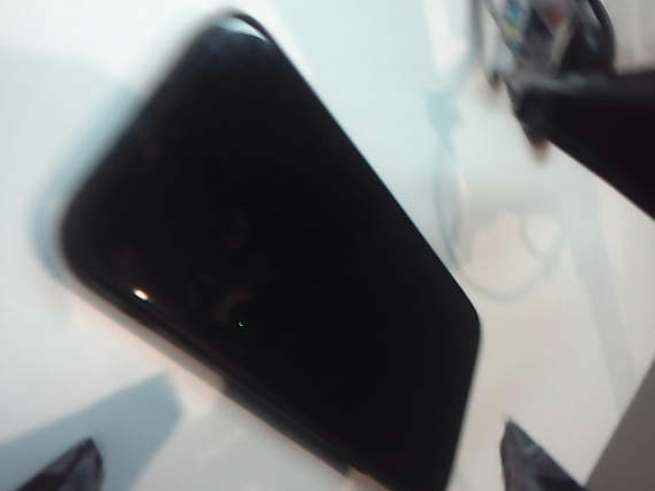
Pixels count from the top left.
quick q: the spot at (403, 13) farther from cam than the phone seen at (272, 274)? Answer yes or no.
yes

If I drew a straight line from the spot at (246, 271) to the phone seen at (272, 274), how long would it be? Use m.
0.009 m

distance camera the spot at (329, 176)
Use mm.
156 mm

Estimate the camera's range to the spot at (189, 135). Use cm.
12.0 cm

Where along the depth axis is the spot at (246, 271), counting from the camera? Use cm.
13.0 cm

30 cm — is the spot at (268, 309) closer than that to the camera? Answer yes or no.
yes

